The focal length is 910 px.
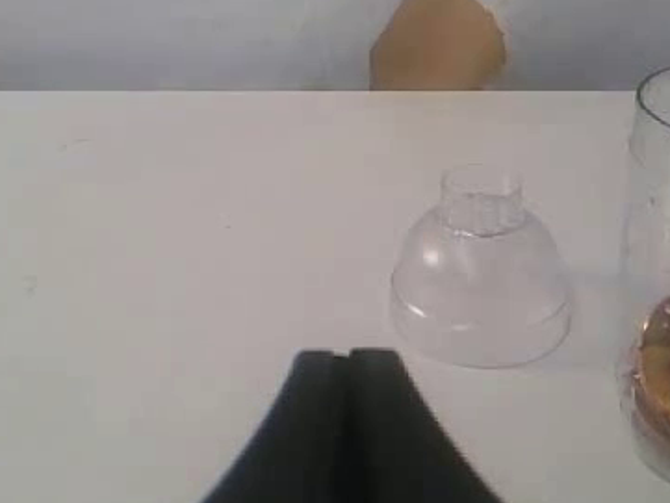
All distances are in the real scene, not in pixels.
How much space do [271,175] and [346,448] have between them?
16.06 inches

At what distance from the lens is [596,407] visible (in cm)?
33.6

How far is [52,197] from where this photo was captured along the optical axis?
48.7 centimetres

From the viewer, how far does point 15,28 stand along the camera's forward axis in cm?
61.3

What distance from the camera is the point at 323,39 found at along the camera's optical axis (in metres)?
0.60

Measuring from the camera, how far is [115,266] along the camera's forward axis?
1.406ft

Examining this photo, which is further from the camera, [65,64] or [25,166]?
[65,64]

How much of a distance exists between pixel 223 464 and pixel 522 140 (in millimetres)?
286

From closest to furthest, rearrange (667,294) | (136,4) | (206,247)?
(667,294) → (206,247) → (136,4)

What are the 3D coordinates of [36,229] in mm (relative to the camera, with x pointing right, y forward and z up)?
(-150, 461, 11)

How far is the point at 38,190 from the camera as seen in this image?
0.50 metres

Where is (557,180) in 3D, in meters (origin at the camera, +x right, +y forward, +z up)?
(0.117, 0.480, 0.037)

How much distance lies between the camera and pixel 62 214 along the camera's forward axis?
47.3 centimetres

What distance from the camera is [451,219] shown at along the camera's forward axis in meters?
0.37

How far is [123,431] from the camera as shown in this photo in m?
0.34

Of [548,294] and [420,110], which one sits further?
[420,110]

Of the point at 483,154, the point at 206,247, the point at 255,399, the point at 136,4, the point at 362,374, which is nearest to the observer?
the point at 362,374

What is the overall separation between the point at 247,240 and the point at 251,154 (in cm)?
9.4

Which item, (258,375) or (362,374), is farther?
(258,375)

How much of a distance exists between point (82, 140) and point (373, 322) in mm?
255

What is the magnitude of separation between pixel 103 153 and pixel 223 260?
0.487 ft

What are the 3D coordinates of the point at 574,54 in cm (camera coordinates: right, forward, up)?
(15.7, 59.2, 12.9)

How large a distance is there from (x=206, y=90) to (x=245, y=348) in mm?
299
